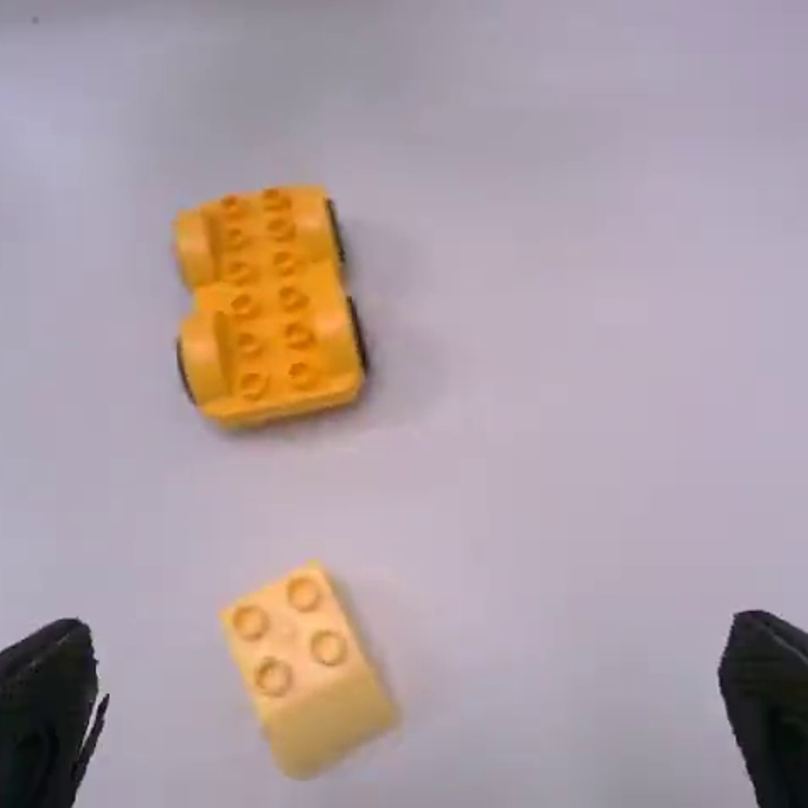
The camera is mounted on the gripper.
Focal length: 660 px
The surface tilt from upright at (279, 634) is 85 degrees.
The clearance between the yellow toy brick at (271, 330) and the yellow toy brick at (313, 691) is 53 millimetres.
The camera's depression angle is 62 degrees.
